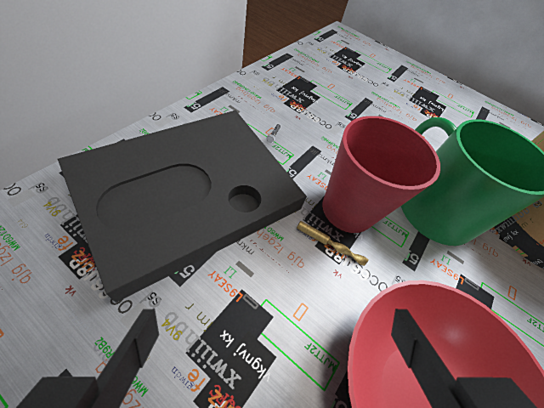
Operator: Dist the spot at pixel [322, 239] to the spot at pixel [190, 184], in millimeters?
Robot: 135
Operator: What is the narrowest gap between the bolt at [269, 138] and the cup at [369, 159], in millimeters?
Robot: 89
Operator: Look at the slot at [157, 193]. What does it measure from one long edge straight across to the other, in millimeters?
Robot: 51
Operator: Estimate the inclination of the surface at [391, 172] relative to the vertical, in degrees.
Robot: 8
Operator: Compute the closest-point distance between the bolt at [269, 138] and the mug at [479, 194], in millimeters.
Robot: 153
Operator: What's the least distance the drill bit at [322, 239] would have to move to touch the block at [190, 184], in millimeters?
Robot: 13
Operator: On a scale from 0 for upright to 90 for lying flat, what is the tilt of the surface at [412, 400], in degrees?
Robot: 90
